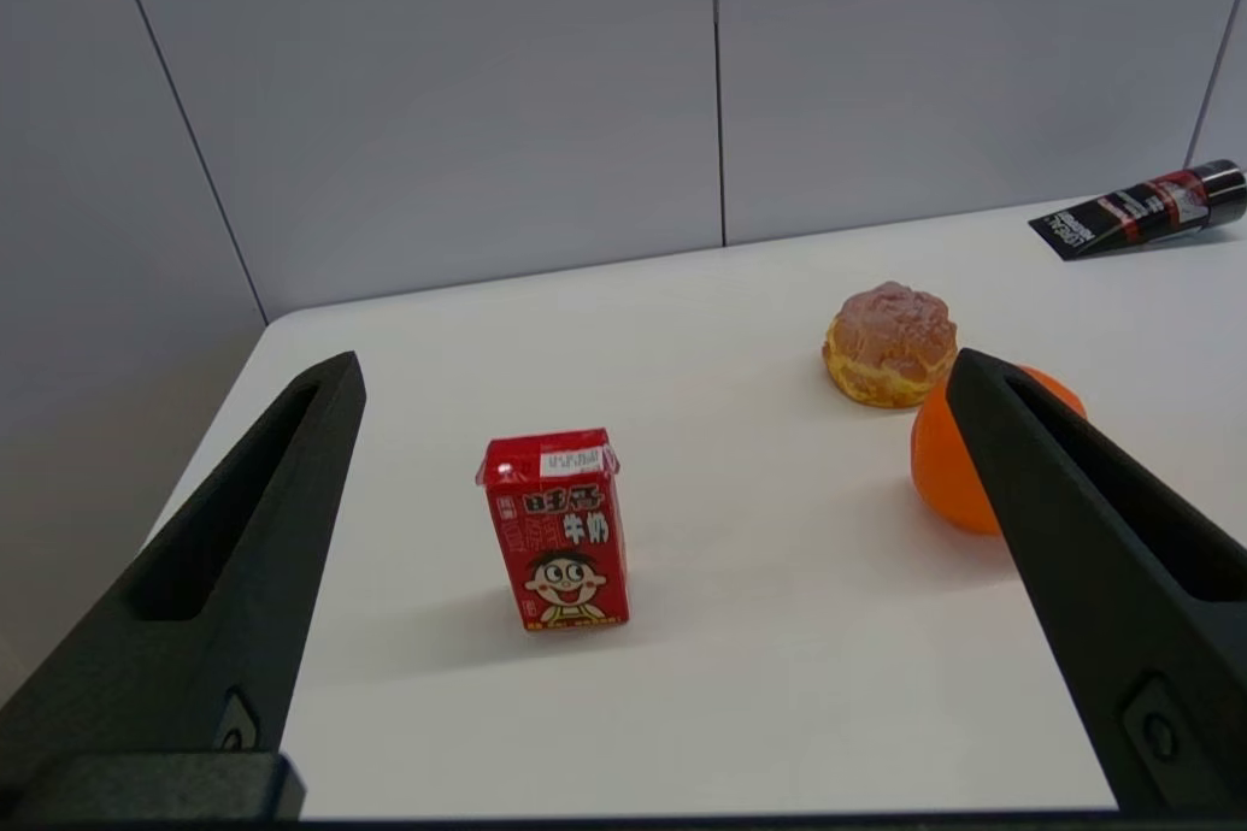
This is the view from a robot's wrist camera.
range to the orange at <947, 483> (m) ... 0.344
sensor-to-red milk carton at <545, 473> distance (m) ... 0.305
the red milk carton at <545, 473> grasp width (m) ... 0.050
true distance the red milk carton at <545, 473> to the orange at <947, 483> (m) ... 0.180
